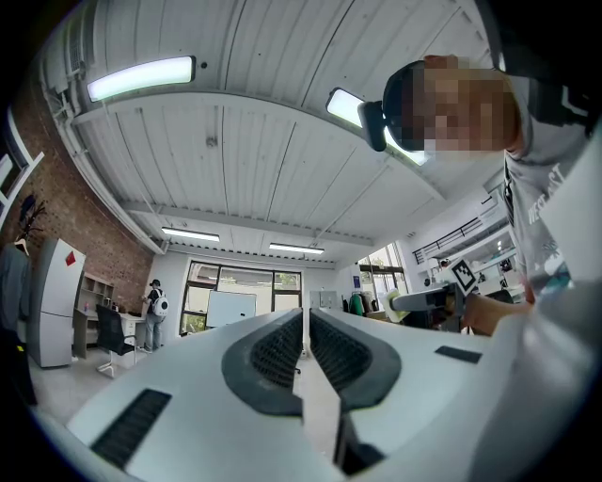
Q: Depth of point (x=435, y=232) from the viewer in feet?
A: 20.1
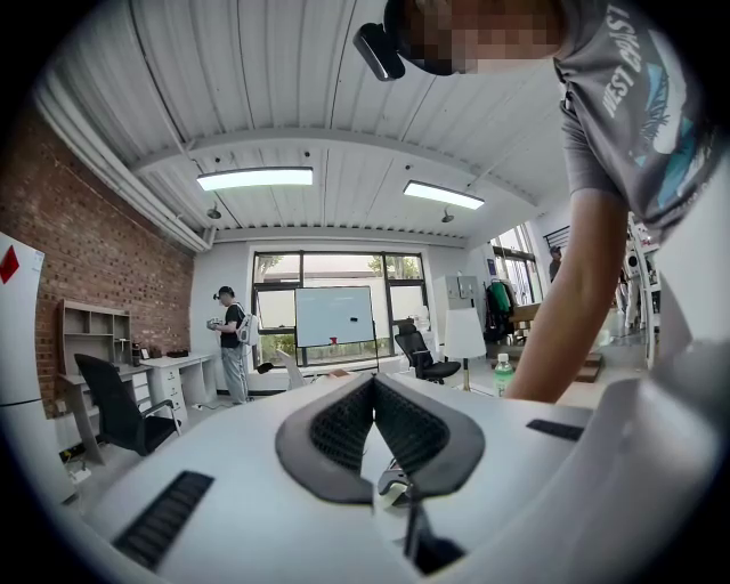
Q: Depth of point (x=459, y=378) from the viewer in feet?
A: 8.8
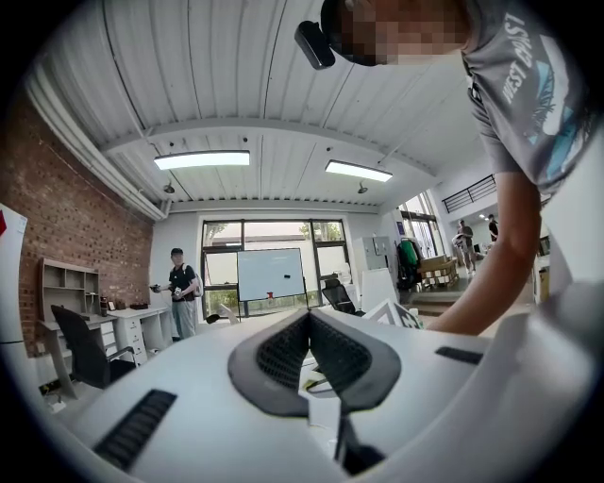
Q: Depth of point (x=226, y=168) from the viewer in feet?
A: 6.5
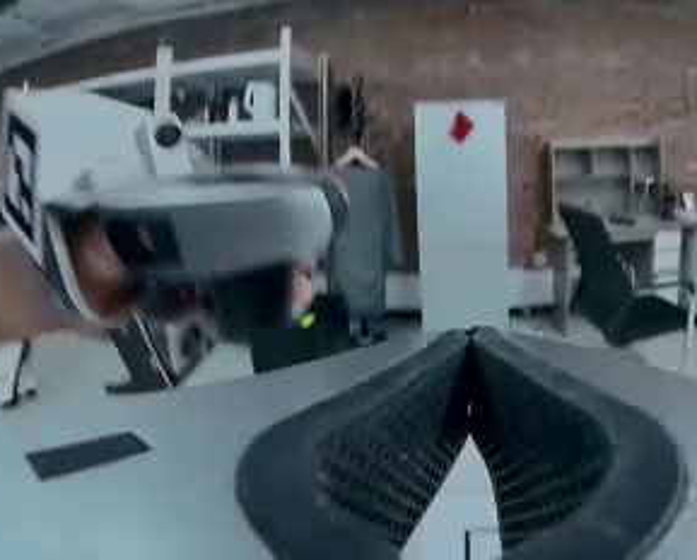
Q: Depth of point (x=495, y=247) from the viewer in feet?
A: 6.7
